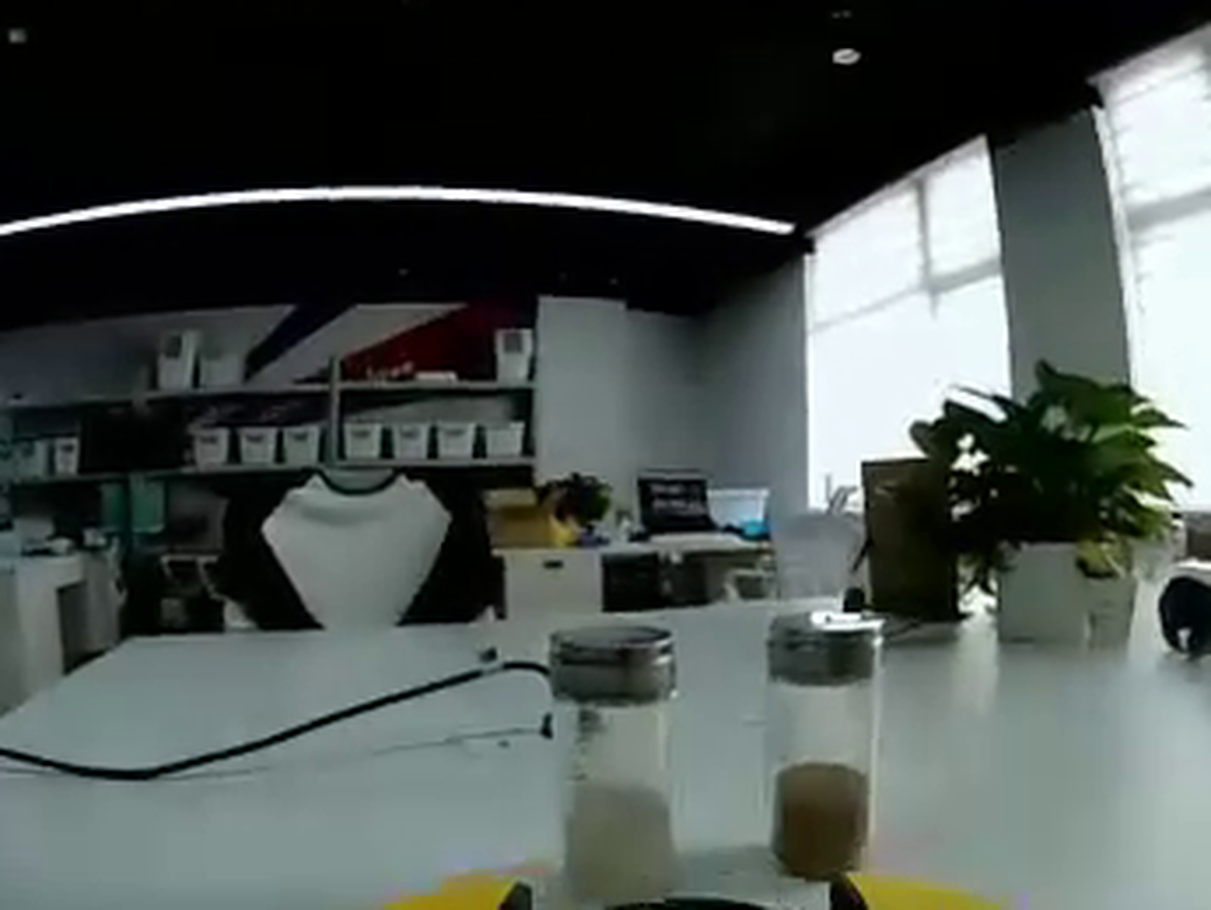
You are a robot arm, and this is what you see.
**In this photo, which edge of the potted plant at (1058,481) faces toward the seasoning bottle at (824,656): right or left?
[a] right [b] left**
b

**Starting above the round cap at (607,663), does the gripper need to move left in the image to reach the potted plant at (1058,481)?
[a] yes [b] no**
b

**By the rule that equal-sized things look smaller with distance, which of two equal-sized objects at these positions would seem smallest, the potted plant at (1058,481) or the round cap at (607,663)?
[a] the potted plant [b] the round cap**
a

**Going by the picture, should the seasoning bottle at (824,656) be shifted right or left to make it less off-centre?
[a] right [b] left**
b

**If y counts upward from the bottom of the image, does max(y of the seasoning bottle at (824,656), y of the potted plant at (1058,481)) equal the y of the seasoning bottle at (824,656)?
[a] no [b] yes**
a

